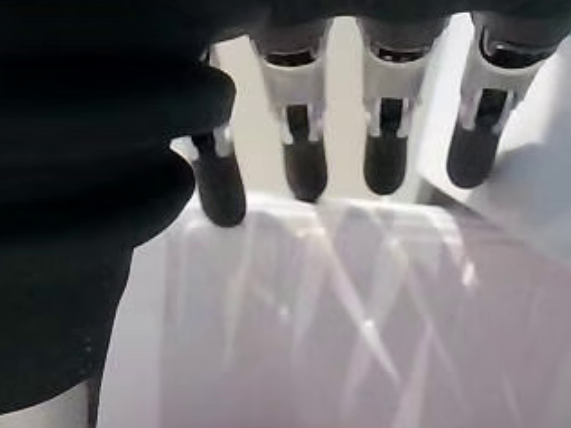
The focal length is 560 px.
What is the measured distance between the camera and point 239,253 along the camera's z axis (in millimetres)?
186

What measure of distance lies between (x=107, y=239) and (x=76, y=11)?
0.052 ft

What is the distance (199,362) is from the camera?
19.3 centimetres

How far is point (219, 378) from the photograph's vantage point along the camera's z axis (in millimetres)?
196

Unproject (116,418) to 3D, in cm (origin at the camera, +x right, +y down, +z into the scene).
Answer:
(-5.9, 7.2, 19.4)

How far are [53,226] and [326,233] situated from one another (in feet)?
0.485

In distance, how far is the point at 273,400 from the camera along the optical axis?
0.201 meters

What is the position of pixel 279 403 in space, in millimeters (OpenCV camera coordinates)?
(-3, 71, 202)

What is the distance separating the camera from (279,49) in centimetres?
8.9

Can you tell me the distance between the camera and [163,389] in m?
0.194

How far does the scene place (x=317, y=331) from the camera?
0.197 m

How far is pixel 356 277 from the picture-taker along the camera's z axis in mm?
193

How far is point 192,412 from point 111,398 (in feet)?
0.092

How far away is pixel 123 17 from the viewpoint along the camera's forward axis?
40 mm

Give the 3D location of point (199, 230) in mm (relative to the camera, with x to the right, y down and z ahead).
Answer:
(-27, 6, 182)
